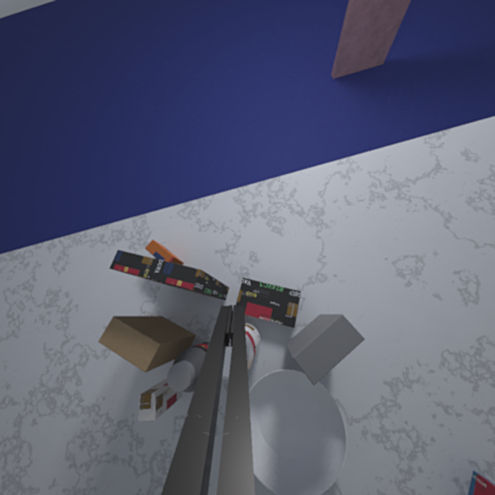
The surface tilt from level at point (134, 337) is 0°.
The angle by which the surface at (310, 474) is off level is 48°.
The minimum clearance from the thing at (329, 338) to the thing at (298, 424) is 0.008 metres.
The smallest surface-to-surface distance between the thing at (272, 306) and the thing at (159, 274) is 0.023 metres.
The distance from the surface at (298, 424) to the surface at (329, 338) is 0.178 metres.
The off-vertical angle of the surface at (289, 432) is 90°.
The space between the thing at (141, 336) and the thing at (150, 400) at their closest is 0.033 metres.
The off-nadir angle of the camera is 20°.
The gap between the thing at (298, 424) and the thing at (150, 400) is 0.101 metres.
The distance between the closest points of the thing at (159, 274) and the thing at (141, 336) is 0.056 metres.
